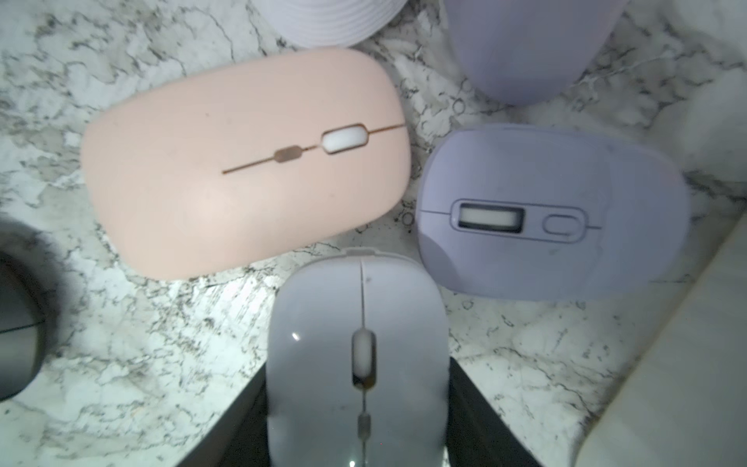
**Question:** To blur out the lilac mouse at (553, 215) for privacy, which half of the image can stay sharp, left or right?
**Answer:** left

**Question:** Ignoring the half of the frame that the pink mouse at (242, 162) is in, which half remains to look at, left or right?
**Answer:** right

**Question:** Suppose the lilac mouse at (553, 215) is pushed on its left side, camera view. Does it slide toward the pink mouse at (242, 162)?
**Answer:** no

